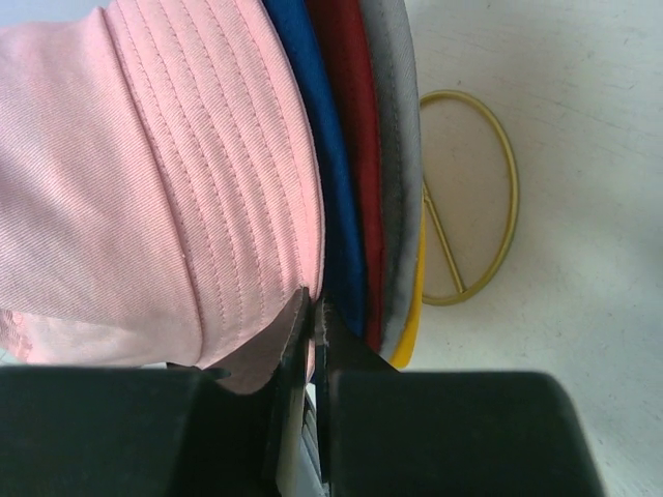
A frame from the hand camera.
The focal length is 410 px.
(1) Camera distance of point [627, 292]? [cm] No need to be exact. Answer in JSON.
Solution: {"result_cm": 17}
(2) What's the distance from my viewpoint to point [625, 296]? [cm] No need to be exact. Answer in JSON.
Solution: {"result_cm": 17}
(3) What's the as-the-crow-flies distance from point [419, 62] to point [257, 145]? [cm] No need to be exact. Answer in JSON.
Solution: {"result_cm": 20}
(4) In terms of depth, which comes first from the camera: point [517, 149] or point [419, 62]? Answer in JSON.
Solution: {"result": "point [517, 149]"}
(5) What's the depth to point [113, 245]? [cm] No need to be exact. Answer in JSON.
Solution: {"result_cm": 13}
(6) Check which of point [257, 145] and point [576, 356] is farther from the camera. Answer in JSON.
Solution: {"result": "point [576, 356]"}
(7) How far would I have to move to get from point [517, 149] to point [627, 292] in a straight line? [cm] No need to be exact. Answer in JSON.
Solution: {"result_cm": 9}
